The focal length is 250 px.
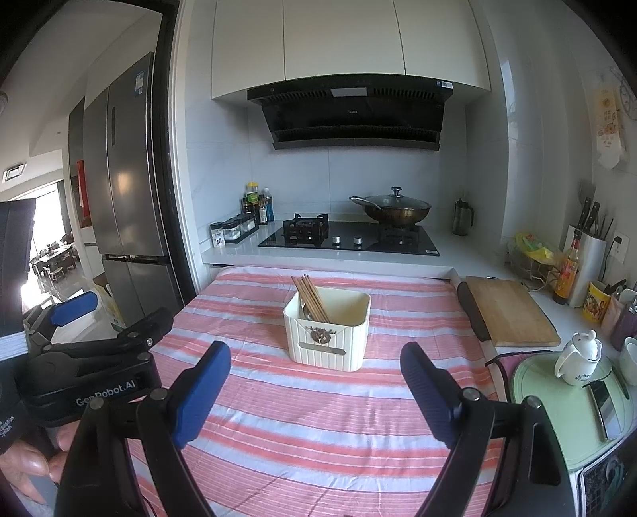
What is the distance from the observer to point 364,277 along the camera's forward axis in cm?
82.6

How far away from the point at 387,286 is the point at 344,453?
0.567 meters

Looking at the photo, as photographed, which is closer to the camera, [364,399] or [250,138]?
[364,399]

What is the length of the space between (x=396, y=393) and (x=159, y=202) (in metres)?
1.095

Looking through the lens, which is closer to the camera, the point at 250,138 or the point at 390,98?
the point at 390,98

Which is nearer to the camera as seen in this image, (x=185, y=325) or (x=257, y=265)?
(x=185, y=325)

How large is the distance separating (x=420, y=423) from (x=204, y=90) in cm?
139.8

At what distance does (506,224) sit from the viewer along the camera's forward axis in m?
0.725

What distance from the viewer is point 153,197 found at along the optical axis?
0.880 metres

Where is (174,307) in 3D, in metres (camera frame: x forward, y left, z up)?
(1.134, 0.743, -0.175)

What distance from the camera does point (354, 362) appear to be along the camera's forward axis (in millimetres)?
466

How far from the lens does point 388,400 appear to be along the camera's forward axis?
1.325 feet

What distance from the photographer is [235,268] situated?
0.919 m

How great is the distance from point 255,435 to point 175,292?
0.961m

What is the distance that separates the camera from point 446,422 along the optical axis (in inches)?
2.76

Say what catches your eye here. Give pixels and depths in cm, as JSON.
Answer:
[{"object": "striped table", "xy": [319, 438], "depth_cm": 34.4}, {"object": "cream utensil holder", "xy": [327, 332], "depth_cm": 44.2}]

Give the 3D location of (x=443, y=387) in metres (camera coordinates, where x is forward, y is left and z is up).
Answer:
(0.083, -0.053, -0.047)

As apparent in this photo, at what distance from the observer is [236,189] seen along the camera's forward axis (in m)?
1.245
